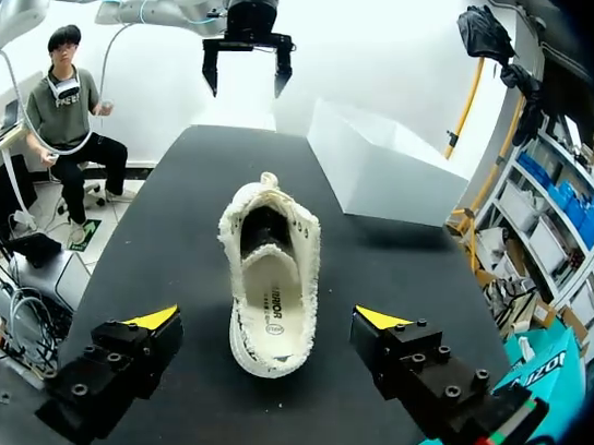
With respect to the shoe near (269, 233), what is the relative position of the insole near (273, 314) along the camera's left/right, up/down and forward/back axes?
0.4 centimetres right / 7.6 centimetres down / 3.1 centimetres back

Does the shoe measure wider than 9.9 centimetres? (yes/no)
no

